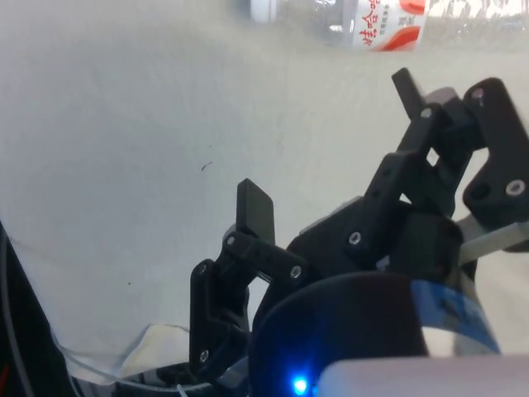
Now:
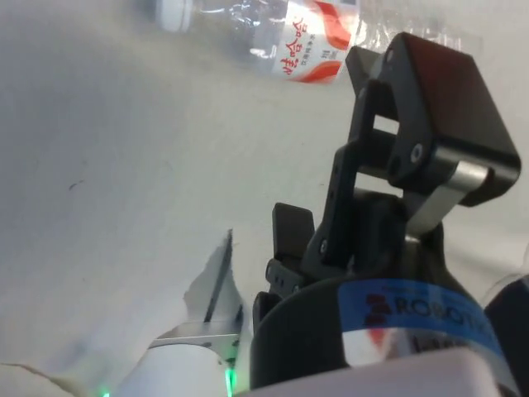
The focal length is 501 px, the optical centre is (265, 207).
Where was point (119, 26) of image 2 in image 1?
[224, 24]
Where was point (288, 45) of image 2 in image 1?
[364, 18]
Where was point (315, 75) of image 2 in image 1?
[395, 43]
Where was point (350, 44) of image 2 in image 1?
[426, 9]
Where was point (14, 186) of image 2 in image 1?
[157, 169]
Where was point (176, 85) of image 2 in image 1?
[277, 70]
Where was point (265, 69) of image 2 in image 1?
[347, 43]
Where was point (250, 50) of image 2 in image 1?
[330, 27]
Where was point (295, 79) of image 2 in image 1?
[376, 49]
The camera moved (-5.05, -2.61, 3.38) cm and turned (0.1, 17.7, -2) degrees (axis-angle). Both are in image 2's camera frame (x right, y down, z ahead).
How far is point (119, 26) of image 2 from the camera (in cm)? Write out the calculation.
Match in image 1: (224, 24)
Lens distortion: small
With the camera's turn undone = (224, 24) rotated by (-0.1, -17.7, 2) degrees = (66, 7)
Parallax in x = 66 − 119 = -53 px
Pixels from centre = 66 − 265 = -199 px
Depth = (focal length × move right − pixels from centre × move ahead) / parallax = (501 × (-5.05) − (-199) × 3.38) / (-53) = (-2530.05 − (-672.62)) / (-53) = -1857.43 / (-53) = 35.0 cm
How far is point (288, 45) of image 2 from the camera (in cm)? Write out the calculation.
Match in image 1: (364, 18)
Lens distortion: small
With the camera's turn undone = (364, 18) rotated by (-0.1, -17.7, 2) degrees = (214, 23)
Parallax in x = 214 − 288 = -74 px
Pixels from centre = 214 − 265 = -51 px
Depth = (focal length × move right − pixels from centre × move ahead) / parallax = (501 × (-5.05) − (-51) × 3.38) / (-74) = (-2530.05 − (-172.38)) / (-74) = -2357.67 / (-74) = 31.9 cm
